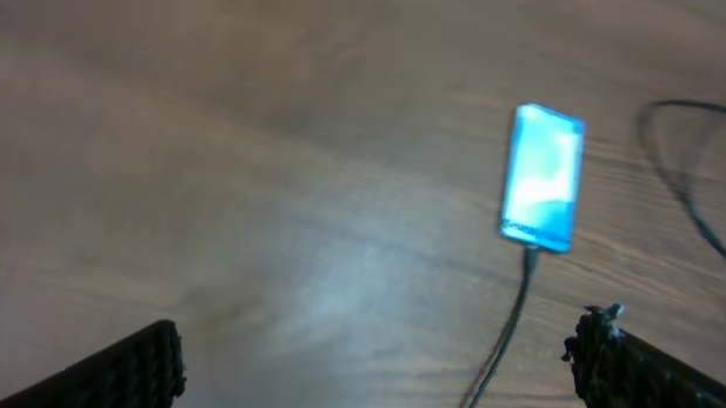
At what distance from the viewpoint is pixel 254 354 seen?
314 mm

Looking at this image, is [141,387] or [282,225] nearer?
[141,387]

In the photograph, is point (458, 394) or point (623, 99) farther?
point (623, 99)

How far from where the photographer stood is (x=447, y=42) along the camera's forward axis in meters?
0.435

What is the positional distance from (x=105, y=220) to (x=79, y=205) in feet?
0.082

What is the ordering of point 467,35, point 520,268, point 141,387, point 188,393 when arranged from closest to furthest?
1. point 141,387
2. point 188,393
3. point 520,268
4. point 467,35

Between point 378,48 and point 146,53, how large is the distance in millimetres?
230

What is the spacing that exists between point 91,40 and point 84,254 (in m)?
0.202

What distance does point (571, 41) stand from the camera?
471 millimetres

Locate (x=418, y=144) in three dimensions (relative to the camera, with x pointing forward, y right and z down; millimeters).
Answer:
(393, 57, -61)

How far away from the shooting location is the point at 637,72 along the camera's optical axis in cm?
47.8

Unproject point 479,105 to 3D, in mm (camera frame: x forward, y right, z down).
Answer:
(420, 128, -109)

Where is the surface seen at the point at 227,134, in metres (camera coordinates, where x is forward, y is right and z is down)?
(0.358, -0.126, -0.065)

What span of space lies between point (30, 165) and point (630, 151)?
60.6 cm

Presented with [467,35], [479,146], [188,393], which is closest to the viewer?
[188,393]

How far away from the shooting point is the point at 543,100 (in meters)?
0.438

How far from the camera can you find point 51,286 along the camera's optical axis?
30.0cm

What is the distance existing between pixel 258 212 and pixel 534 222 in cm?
27.2

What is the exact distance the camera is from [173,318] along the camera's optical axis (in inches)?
12.20

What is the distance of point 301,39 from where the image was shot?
0.400 meters

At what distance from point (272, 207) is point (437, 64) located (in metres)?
0.241

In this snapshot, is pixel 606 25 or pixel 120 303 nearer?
pixel 120 303

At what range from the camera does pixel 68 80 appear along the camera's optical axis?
1.129 feet
